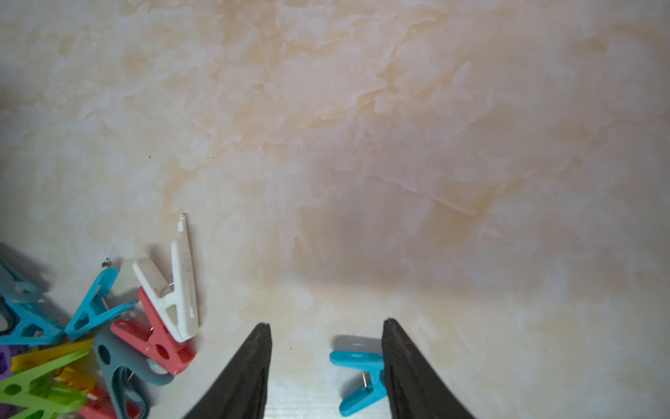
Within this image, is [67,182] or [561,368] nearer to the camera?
[561,368]

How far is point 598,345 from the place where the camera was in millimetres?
133

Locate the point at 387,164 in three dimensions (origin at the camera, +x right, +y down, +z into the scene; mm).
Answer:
(40, -26, 163)

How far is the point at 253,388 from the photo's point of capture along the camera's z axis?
3.09 inches

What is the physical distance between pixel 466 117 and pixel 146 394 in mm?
278

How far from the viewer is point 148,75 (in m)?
0.195

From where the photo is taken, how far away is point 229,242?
16.5 centimetres

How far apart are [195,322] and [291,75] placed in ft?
0.584

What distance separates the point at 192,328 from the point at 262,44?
0.201 metres

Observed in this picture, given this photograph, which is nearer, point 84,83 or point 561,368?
point 561,368

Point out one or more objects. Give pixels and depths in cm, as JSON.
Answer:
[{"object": "table", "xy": [398, 145], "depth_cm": 16.4}, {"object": "lone blue clothespin", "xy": [375, 381], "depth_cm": 13.3}]

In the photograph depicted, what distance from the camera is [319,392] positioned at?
0.475 ft

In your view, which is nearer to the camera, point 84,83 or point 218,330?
point 218,330

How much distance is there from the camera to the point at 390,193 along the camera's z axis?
0.159m

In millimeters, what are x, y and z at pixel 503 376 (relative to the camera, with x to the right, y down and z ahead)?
(101, 92, 136)

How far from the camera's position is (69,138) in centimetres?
19.2

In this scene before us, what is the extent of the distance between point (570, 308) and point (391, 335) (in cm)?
12.5

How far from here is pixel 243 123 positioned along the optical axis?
0.179m
